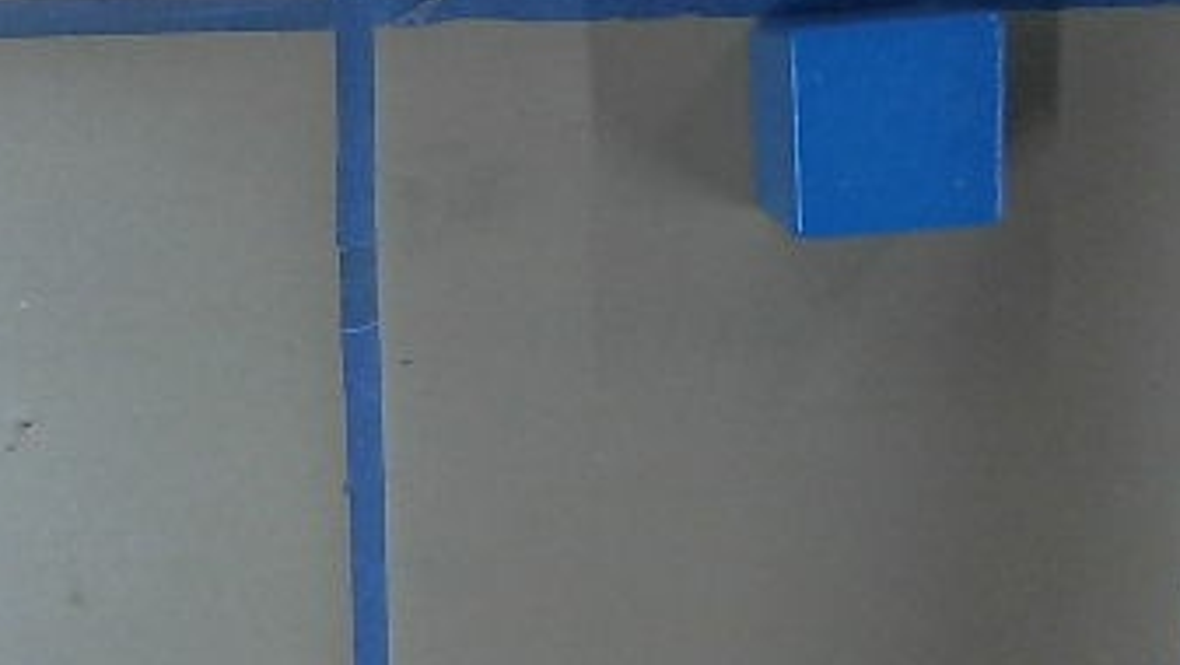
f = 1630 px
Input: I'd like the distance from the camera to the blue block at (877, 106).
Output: Approximately 37.6 cm
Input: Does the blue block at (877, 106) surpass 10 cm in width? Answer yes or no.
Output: No
